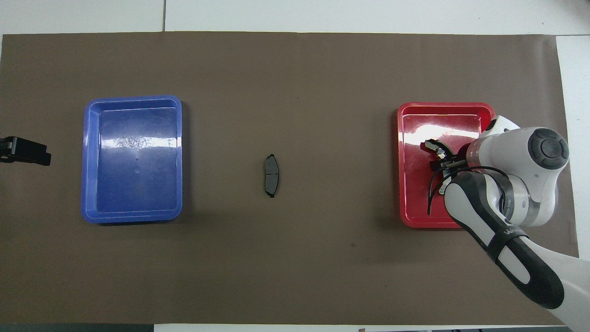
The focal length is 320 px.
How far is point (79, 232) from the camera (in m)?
0.84
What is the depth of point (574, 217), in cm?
84.2
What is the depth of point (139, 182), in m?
0.85
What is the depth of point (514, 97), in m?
0.88
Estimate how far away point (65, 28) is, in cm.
91.7
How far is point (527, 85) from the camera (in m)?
0.88
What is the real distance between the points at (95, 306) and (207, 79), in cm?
66.7
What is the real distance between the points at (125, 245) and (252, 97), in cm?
52.3
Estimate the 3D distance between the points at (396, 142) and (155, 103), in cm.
65.9
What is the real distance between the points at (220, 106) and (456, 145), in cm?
65.4
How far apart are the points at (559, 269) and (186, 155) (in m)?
0.80
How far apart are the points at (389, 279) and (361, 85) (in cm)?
52.7
